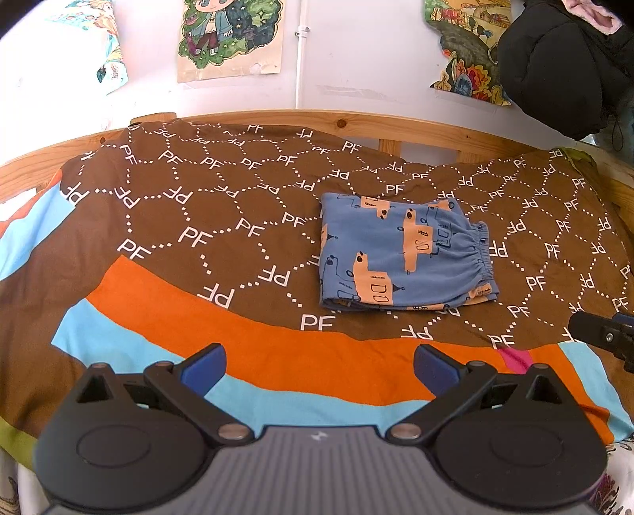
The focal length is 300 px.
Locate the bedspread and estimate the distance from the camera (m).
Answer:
(190, 221), 0.316 m

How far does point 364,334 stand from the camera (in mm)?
276

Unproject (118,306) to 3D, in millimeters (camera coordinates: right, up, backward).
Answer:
(-174, -27, -209)

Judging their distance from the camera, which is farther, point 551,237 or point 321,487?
point 551,237

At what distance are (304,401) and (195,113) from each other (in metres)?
0.688

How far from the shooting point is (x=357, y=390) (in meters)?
0.219

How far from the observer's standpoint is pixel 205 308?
0.262 metres

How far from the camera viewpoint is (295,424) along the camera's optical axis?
189 millimetres

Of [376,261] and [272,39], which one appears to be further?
[272,39]

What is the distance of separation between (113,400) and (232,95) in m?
0.705

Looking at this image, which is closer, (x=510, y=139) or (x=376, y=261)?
(x=376, y=261)

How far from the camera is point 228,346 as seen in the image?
0.239 metres

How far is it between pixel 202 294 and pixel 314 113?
467 millimetres

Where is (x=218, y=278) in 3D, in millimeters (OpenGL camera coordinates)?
(-106, -3, -293)

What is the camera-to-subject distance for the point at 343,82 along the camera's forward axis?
1.858 feet

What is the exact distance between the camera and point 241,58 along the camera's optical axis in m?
0.530

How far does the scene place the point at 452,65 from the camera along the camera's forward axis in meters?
0.527
